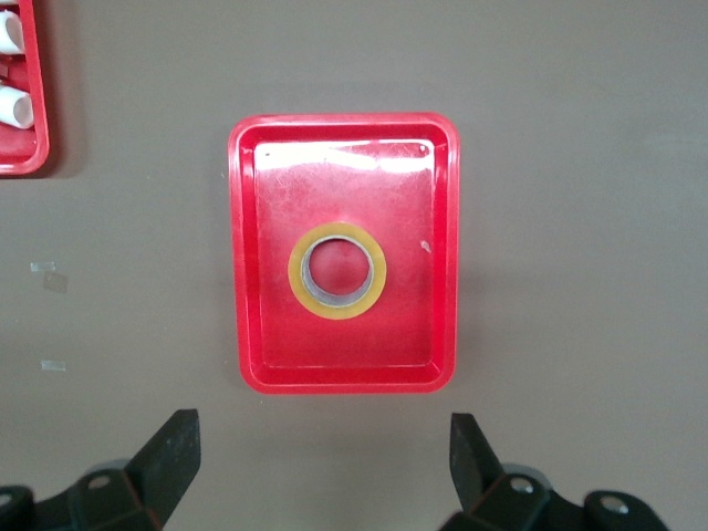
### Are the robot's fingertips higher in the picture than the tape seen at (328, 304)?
no

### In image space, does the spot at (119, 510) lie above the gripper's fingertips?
no

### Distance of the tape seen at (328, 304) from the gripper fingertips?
12.9 inches

